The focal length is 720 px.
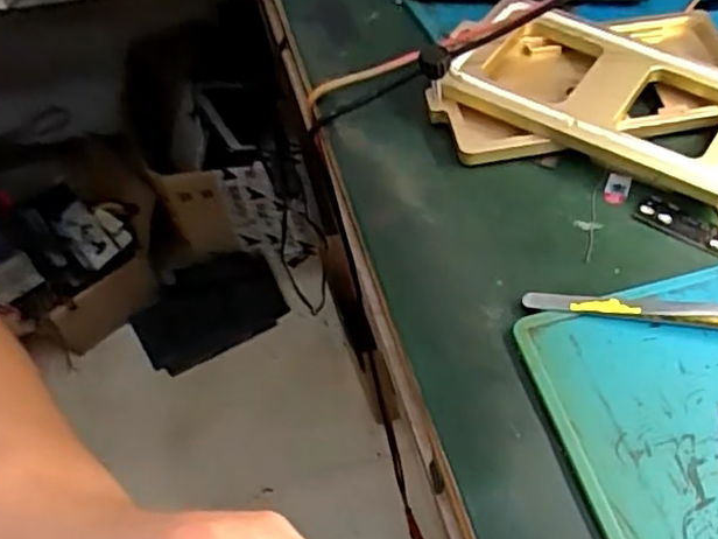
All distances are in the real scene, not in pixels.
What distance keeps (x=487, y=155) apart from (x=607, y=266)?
8.2 centimetres

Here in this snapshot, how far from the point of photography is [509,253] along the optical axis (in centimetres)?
30.5

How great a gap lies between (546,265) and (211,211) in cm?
105.7

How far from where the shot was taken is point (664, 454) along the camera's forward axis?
228 millimetres

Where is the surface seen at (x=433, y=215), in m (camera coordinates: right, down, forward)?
(0.035, -0.022, 0.329)

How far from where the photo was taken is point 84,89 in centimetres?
153.7

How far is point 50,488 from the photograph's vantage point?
0.268 metres

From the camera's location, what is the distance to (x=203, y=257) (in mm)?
1371

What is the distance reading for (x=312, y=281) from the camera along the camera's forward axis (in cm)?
141.4

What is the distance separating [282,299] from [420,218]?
100.1cm

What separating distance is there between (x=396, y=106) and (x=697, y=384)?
0.208 m

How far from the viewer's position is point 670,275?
28.3 centimetres

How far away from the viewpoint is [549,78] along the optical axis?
1.267 feet

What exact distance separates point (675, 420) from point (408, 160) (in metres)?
0.181

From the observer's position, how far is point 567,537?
21.6 centimetres

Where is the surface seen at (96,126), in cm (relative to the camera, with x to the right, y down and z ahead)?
(-46.3, -24.4, 157.6)

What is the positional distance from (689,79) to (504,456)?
217 mm

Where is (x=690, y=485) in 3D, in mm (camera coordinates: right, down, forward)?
(112, 72, 218)
